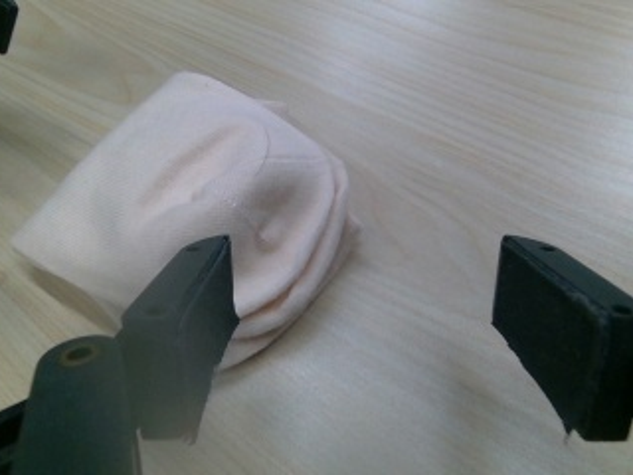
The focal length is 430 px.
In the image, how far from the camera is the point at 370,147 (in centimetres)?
17.2

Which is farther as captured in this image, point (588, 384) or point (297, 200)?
point (297, 200)

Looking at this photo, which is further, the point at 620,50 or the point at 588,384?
the point at 620,50

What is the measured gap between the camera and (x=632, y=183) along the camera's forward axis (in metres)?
0.15

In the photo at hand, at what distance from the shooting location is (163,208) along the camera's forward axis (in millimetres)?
116

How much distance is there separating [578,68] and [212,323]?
7.94 inches

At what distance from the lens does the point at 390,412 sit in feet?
0.38

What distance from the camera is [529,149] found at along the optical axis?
167mm

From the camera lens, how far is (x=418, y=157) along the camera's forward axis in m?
0.17

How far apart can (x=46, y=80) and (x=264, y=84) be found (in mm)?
108

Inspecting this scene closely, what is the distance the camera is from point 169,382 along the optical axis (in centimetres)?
6.5

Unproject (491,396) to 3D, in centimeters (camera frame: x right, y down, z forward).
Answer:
(4.8, 4.4, 11.6)

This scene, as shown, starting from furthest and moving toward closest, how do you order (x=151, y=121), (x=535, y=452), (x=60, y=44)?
(x=60, y=44)
(x=151, y=121)
(x=535, y=452)

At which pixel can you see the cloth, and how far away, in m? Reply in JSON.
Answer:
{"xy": [194, 212], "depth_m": 0.113}

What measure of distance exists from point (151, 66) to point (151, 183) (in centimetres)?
11.9

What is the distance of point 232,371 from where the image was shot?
0.12 m

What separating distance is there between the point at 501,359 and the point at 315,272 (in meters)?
0.06

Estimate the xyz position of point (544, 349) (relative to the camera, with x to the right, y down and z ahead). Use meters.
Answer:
(0.042, 0.021, 0.078)
